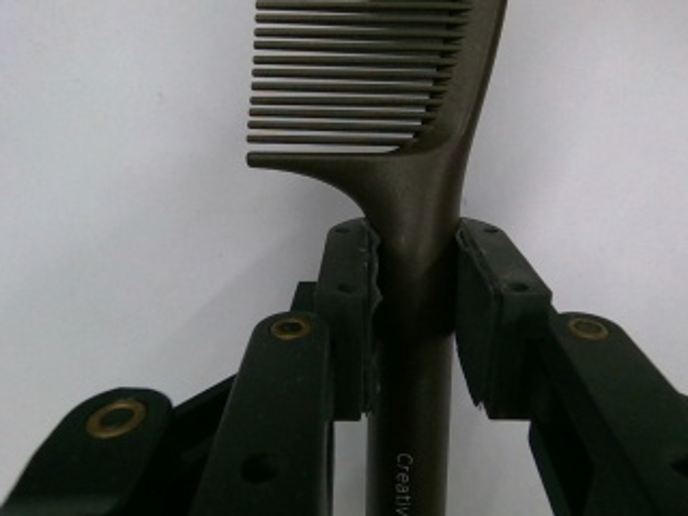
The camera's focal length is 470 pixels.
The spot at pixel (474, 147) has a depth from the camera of 0.14 meters.
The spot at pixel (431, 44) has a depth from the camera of 0.09 meters.
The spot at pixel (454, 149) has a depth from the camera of 0.09 meters.
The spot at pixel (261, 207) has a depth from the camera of 0.15 meters.
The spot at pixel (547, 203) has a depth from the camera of 0.14 meters.
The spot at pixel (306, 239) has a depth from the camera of 0.15 meters.
